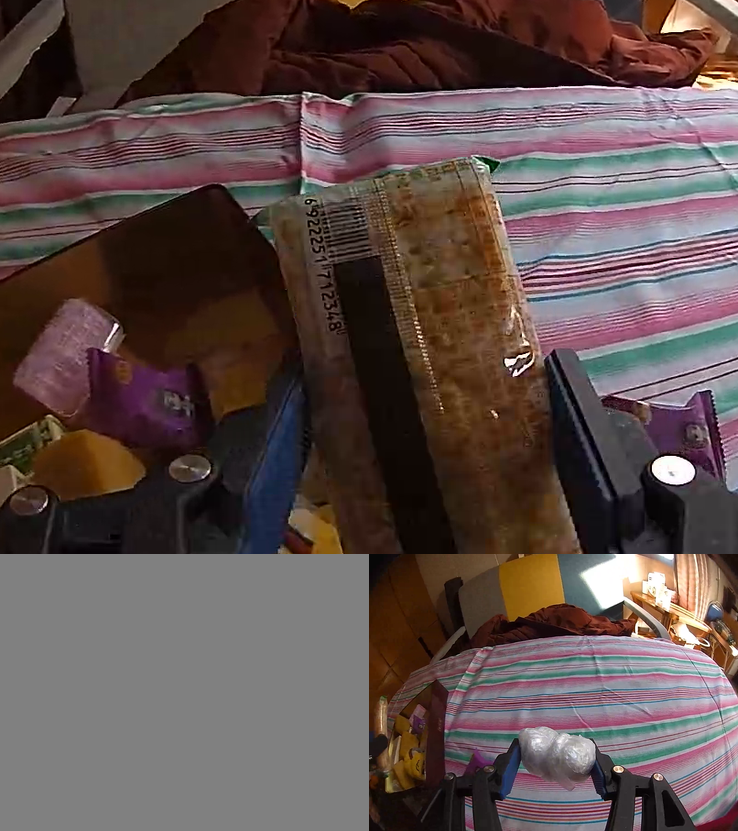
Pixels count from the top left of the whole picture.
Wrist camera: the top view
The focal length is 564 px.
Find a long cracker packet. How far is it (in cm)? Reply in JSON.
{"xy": [423, 378], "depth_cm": 10.3}
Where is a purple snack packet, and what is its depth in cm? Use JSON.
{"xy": [680, 424], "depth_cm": 22.8}
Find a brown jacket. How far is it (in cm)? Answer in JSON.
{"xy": [423, 38], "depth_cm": 59.6}
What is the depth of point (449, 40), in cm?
59.5
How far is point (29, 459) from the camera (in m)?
0.197
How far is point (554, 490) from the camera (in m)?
0.096
